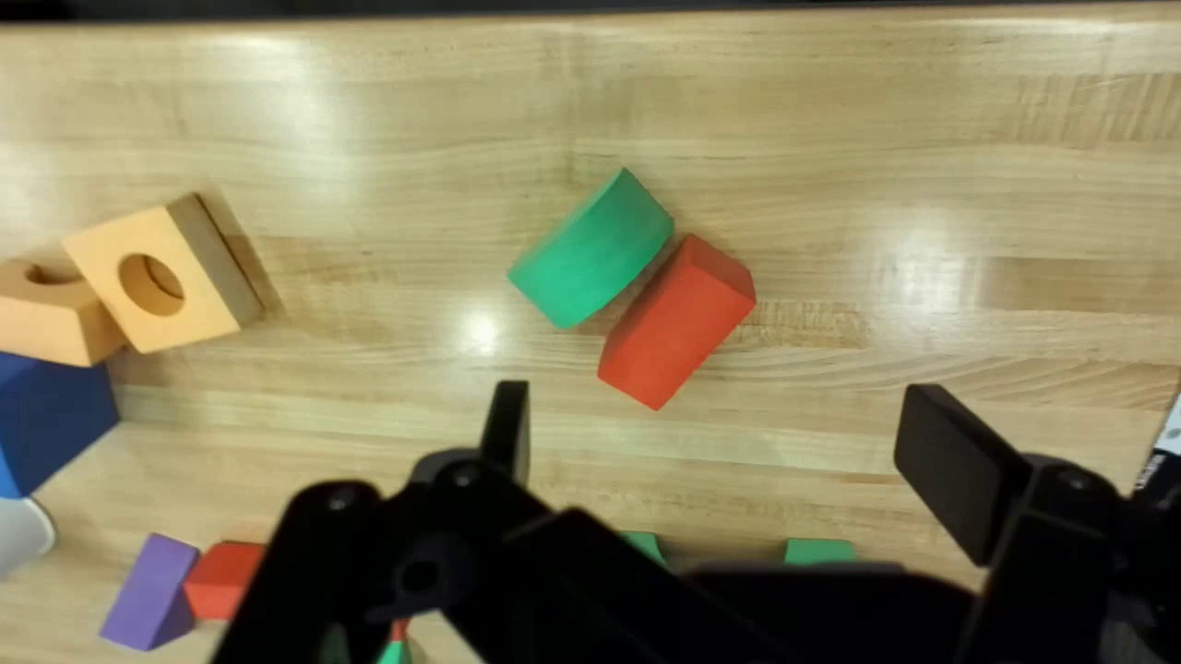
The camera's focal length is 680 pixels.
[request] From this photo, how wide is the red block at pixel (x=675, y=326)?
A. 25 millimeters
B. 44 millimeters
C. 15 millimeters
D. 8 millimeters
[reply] B. 44 millimeters
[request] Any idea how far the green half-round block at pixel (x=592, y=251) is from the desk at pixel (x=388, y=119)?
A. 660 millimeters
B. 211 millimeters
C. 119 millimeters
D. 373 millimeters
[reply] C. 119 millimeters
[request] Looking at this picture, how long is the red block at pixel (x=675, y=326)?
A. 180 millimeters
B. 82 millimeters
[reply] B. 82 millimeters
